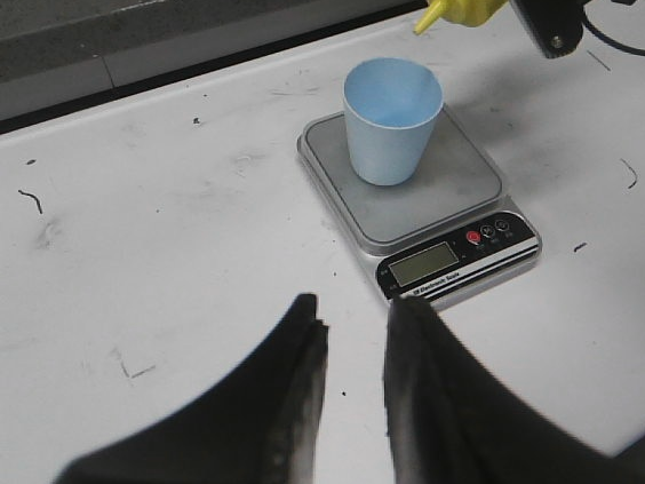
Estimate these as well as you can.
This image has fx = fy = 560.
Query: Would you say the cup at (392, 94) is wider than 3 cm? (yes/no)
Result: yes
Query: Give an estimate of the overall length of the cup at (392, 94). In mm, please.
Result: 98 mm
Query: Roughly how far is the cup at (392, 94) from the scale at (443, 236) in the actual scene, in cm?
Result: 12 cm
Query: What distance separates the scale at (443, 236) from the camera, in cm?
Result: 45 cm
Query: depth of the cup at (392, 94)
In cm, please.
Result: 45 cm
